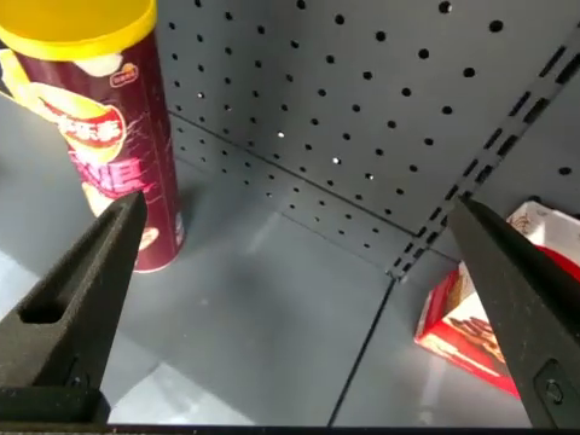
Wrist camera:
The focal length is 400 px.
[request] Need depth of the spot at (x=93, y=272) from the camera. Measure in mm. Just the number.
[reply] 82
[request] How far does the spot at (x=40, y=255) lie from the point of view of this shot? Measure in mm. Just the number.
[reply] 330
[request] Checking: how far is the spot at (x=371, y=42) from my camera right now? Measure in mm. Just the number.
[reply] 249
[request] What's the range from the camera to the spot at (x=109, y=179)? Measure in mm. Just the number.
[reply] 233
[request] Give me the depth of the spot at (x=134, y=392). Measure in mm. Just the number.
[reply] 283
